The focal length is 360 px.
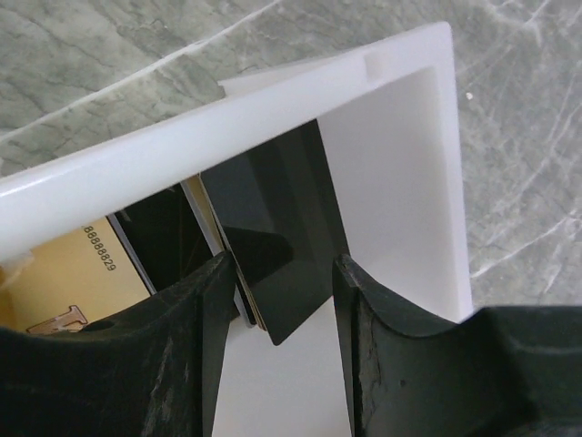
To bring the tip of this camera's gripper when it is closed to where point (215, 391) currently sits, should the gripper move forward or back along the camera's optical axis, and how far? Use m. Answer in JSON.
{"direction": "back", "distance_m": 0.034}

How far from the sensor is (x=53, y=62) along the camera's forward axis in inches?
5.04

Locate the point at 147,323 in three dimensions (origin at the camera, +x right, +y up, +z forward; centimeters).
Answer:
(-3.3, -2.3, 7.7)

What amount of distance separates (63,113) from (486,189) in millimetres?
256

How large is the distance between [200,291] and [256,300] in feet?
0.190

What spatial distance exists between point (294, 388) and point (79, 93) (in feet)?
0.587

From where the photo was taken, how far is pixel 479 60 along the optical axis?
0.226 m

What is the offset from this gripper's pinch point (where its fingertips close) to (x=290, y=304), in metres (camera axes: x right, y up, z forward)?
(0.000, -0.025, 0.018)

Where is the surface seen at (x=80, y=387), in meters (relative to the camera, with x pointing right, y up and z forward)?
(-0.031, -0.024, 0.050)

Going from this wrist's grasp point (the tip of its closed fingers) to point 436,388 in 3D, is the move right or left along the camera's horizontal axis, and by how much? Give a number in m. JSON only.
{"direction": "right", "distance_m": 0.022}

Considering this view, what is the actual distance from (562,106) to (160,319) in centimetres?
33.0

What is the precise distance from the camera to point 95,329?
73 millimetres

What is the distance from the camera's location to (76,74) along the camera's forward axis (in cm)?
13.2

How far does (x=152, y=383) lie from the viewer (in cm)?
6.6

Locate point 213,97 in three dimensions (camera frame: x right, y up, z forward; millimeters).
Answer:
(-37, 52, 156)

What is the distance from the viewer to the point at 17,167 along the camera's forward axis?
130mm

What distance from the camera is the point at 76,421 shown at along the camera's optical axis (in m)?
0.050

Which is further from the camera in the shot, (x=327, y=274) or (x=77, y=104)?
(x=327, y=274)

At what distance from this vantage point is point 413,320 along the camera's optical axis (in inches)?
2.91

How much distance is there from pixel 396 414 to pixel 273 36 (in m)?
0.156

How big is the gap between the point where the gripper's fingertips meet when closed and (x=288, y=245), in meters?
0.011

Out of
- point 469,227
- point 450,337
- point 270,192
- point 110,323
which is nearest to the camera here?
point 450,337

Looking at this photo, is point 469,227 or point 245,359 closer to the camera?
point 245,359

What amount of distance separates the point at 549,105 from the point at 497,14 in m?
0.090

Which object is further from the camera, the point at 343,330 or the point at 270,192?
the point at 270,192

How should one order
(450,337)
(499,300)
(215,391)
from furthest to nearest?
(499,300) → (215,391) → (450,337)

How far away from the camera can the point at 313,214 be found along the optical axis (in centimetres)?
16.5
